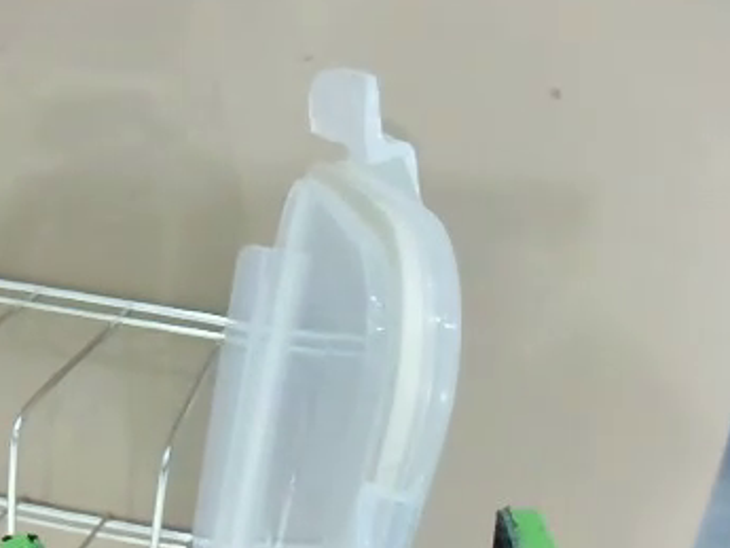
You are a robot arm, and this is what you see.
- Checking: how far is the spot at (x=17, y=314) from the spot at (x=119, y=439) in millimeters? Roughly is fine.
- about 62 mm
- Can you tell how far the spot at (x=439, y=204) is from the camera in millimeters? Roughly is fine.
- about 266 mm
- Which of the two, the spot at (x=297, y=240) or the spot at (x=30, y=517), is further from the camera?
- the spot at (x=30, y=517)
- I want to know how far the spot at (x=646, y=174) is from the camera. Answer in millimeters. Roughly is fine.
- about 264 mm
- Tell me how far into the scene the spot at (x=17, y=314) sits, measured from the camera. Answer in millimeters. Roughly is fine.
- about 270 mm
